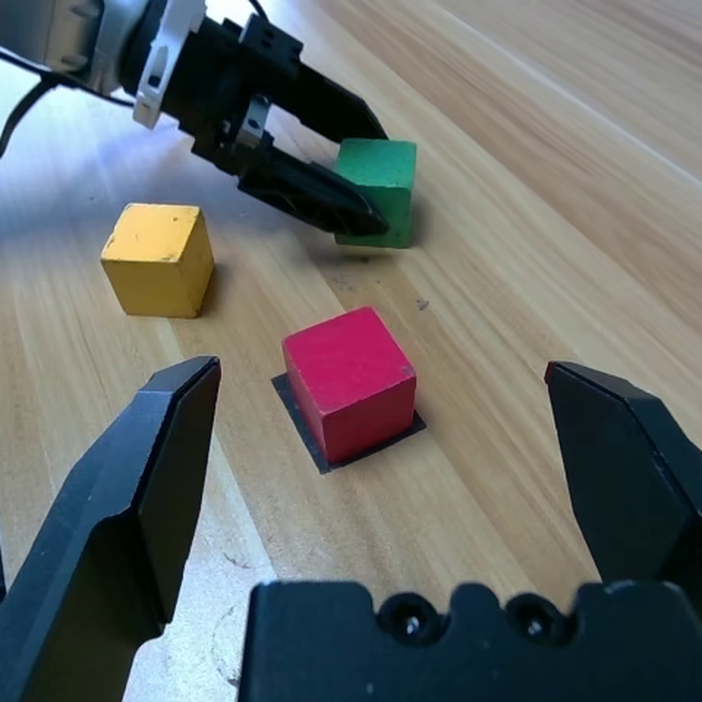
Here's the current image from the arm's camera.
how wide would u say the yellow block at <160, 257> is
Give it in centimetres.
around 6 centimetres
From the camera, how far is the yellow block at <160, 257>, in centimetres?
around 27 centimetres
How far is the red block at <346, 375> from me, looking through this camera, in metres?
around 0.22 metres
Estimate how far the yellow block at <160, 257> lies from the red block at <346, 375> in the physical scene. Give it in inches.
around 4 inches
